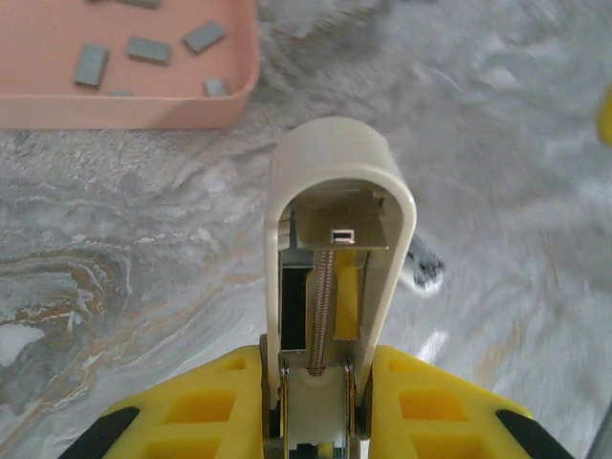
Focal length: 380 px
What depth does the camera see the tray at [125, 111] at?
193 mm
Is the spot at [523, 135] nearer to the camera than the spot at [581, 399], or the other way round?
The spot at [581, 399]
Which of these two is further from the camera: the spot at [122, 221], the spot at [410, 94]?
The spot at [410, 94]
